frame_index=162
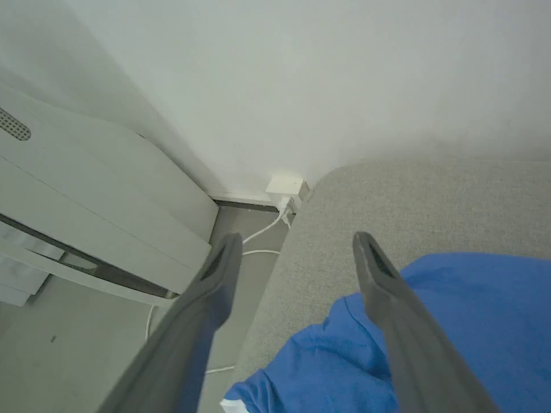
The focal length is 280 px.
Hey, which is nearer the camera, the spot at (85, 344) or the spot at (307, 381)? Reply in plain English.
In the depth comparison of the spot at (85, 344) and the spot at (307, 381), the closer one is the spot at (307, 381).
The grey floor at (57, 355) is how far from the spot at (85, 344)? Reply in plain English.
The real-world distance between the spot at (85, 344) and the grey floor at (57, 355) is approximately 3.9in.
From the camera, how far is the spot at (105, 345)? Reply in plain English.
In this image, the depth of the spot at (105, 345) is roughly 35.2in.
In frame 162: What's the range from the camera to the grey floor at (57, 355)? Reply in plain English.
Along the camera's viewing axis, the grey floor at (57, 355) is 36.5in out.
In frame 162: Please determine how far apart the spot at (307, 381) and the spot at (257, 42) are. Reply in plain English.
The spot at (257, 42) lies at a distance from the spot at (307, 381) of about 17.7in.
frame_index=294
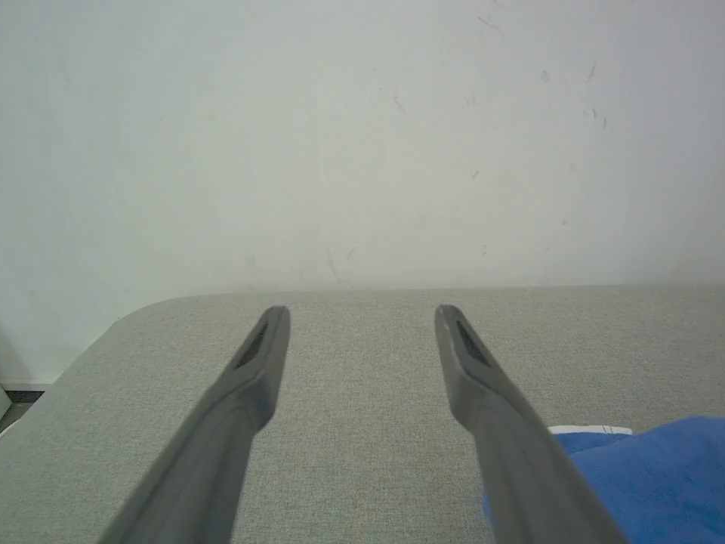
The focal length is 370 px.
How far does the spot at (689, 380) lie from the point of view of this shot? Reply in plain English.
The estimated depth of the spot at (689, 380) from the camera is 12.2in.
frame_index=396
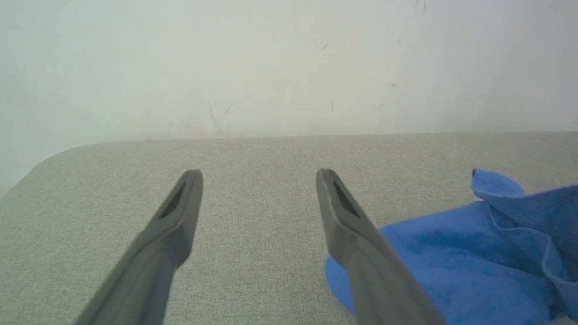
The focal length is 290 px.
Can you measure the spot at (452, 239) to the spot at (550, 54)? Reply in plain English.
The spot at (452, 239) and the spot at (550, 54) sit about 25.3in from each other.
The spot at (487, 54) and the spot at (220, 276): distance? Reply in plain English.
Taking depth into account, the spot at (487, 54) and the spot at (220, 276) are 26.1in apart.
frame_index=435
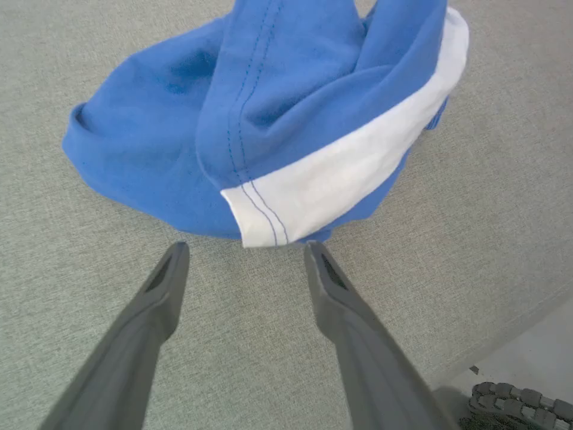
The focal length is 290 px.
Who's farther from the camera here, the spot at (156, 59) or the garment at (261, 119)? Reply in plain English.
Measured from the camera, the farther of the spot at (156, 59) and the garment at (261, 119) is the spot at (156, 59).
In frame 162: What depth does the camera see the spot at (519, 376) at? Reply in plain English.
The camera sees the spot at (519, 376) at a depth of 5.5in.
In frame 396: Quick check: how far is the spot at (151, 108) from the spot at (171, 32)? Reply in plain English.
The estimated distance from the spot at (171, 32) to the spot at (151, 108) is 6.9in.
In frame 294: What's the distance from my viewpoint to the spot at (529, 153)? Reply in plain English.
The camera's distance to the spot at (529, 153) comes out to 21.5in.
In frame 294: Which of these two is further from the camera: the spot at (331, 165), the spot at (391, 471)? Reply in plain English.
Out of the spot at (331, 165) and the spot at (391, 471), the one further from the camera is the spot at (331, 165).
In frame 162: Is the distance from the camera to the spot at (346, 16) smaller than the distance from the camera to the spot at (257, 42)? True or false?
true
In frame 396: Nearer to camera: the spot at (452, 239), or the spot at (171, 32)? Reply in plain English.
For the spot at (452, 239) versus the spot at (171, 32), closer to the camera is the spot at (452, 239).
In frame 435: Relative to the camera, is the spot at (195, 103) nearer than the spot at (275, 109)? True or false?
false
